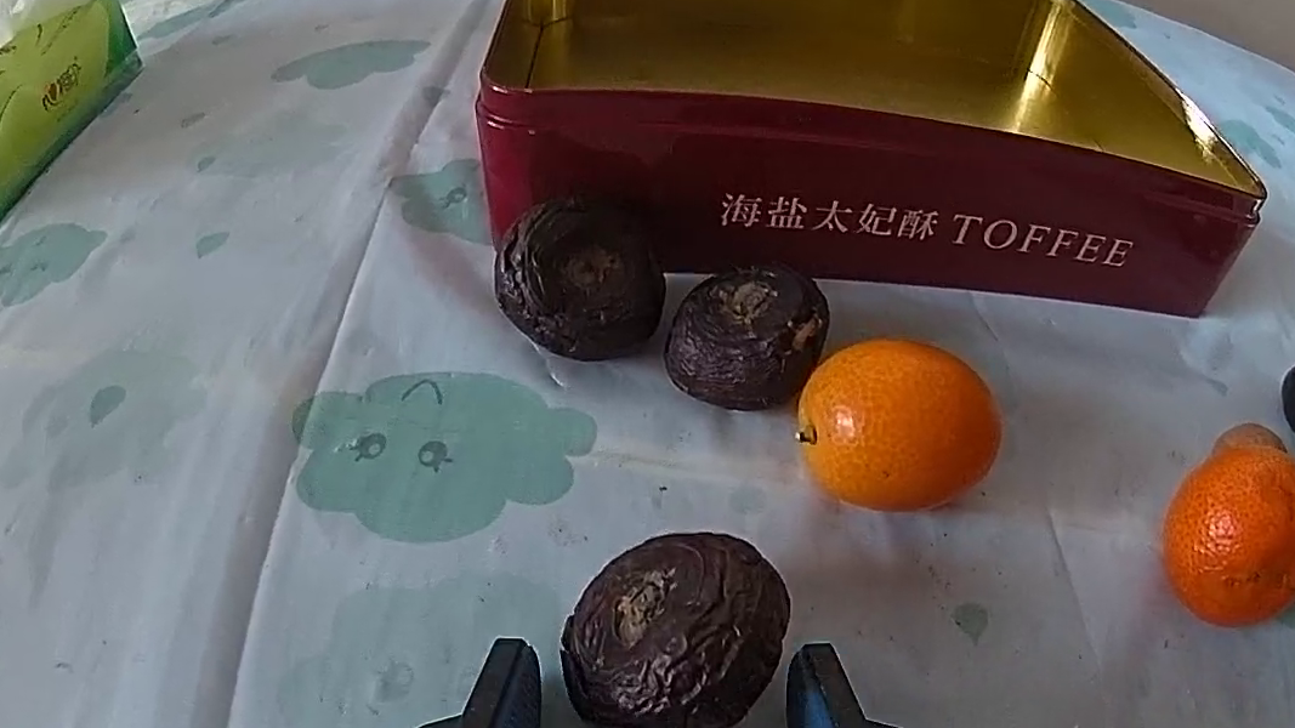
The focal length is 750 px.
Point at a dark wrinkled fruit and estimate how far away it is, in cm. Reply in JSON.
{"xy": [671, 643], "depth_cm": 10.6}
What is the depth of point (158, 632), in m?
0.125
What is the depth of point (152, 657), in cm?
12.2
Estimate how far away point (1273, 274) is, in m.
0.220
